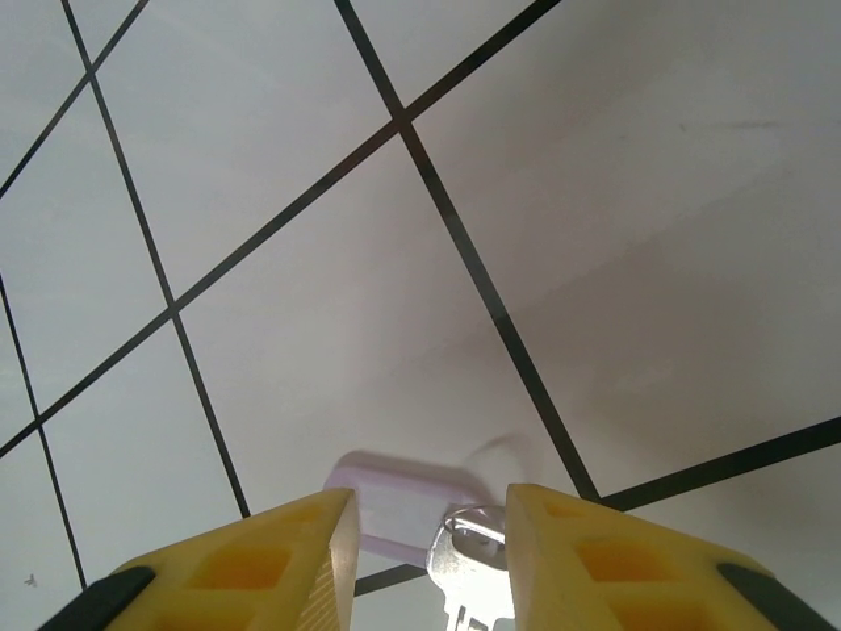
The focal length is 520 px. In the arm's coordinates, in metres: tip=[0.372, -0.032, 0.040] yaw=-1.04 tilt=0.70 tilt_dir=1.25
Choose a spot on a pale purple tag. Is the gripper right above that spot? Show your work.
Pale purple tag: at (394, 506)
Going straight down, the gripper lands at: (493, 474)
Error right in the image ≈ -0.027 m
Error up in the image ≈ -0.011 m
Image right, in the arm's axes = (cos(yaw), sin(yaw)) = (cos(-1.04), sin(-1.04)) = (0.506, -0.862)
Image up, in the arm's axes = (-sin(yaw), cos(yaw)) = (0.862, 0.506)
Move = error right × image right + error up × image up = -0.027 × (0.506, -0.862) + (-0.011) × (0.862, 0.506) = (-0.023, 0.018) m
Goal = tip + move = (0.372, -0.032) + (-0.023, 0.018) = (0.349, -0.014) m
Length of the move = √((-0.023)² + 0.018²) = 0.029 m
Lined up (within 0.02 m)? 0.029 ≥ 0.02, so no
